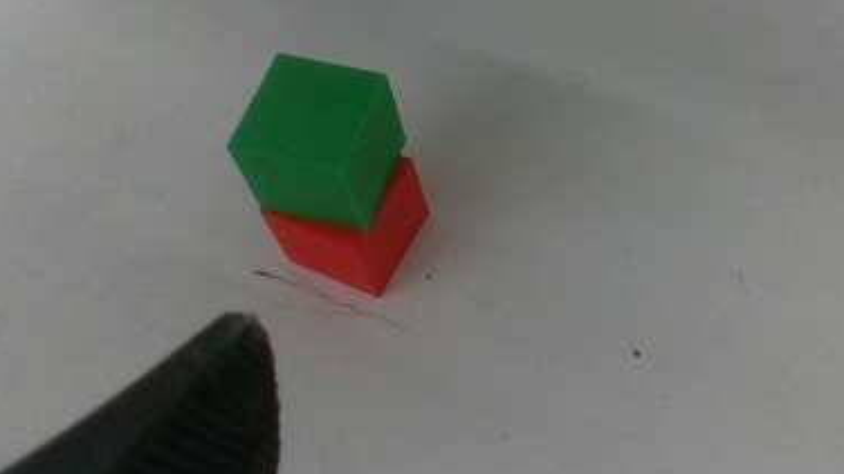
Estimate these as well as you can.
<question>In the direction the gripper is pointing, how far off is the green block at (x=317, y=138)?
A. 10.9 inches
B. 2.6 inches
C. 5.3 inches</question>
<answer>A</answer>
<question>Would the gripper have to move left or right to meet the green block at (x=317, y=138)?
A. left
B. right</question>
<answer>A</answer>
